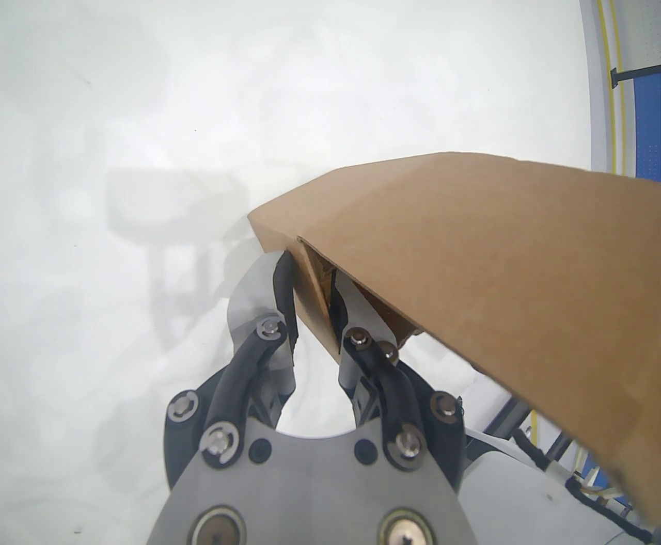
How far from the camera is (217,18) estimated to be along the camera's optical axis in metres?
0.12

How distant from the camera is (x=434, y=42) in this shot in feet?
0.60

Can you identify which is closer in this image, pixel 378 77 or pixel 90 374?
pixel 90 374

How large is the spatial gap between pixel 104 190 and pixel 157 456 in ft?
0.57

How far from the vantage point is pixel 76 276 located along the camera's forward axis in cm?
12.0

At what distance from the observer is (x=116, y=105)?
0.11 metres

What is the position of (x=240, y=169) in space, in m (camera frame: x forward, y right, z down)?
(0.144, -0.044, -0.064)

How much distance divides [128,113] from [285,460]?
0.16 m

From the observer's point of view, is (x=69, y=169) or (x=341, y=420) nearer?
(x=69, y=169)

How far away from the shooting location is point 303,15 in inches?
5.41

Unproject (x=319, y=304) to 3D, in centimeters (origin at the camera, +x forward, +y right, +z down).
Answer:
(11.4, 0.2, 1.3)

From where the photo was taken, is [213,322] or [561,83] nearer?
[213,322]

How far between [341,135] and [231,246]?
0.348ft

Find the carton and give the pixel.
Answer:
[465, 268]

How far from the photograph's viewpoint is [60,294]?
118 mm

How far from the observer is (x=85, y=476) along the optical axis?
14.2cm

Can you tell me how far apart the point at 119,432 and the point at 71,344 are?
0.07m

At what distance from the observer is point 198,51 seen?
12.0cm
